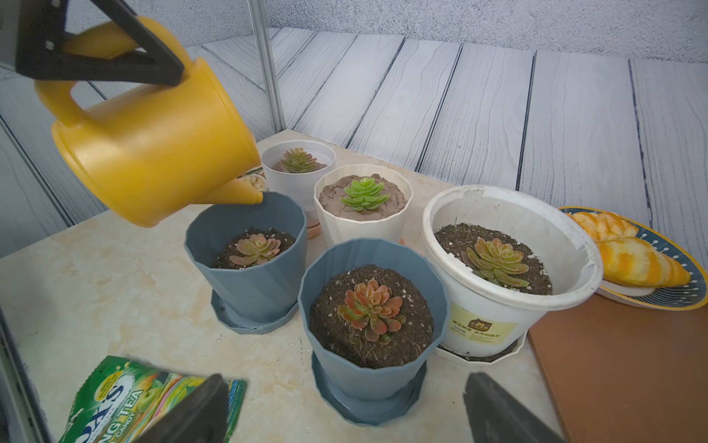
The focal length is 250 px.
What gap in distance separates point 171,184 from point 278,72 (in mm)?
725

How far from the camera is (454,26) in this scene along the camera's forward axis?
0.476 metres

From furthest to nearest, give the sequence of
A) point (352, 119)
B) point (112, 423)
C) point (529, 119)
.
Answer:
point (352, 119) → point (529, 119) → point (112, 423)

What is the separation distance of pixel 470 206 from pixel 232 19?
759 mm

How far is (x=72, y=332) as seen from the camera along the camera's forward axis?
1.107 ft

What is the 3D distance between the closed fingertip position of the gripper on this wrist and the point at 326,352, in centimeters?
9.9

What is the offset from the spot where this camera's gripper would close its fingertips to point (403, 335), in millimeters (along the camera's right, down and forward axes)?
(50, 36, 136)

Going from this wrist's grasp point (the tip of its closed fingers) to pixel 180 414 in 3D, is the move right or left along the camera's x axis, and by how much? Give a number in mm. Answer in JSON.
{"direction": "left", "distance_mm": 49}

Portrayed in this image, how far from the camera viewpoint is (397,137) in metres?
0.641

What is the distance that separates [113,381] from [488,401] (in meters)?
0.381

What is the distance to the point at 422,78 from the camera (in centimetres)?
54.9

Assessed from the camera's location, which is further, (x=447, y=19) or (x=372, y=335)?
(x=447, y=19)

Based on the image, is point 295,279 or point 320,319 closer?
point 320,319

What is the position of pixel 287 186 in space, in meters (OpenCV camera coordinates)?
(-0.101, -0.075, 0.407)

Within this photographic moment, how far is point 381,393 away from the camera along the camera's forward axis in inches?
8.63

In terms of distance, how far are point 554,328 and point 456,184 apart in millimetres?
355

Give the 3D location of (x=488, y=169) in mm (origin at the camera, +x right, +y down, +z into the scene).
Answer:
(307, -136, 543)

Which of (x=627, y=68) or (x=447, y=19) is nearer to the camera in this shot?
(x=627, y=68)

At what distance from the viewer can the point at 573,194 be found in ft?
1.543

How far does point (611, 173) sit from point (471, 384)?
21.73 inches

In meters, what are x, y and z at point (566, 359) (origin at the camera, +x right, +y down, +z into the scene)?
(0.265, 0.139, 0.300)

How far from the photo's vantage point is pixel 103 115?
178 millimetres

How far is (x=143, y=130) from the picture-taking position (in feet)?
0.592

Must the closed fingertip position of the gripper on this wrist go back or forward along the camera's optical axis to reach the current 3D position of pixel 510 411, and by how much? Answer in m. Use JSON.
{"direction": "back", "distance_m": 0.023}

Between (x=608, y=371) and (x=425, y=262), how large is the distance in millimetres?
262

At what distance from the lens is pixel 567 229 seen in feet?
0.885

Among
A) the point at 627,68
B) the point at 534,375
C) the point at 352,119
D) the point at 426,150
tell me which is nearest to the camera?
the point at 534,375
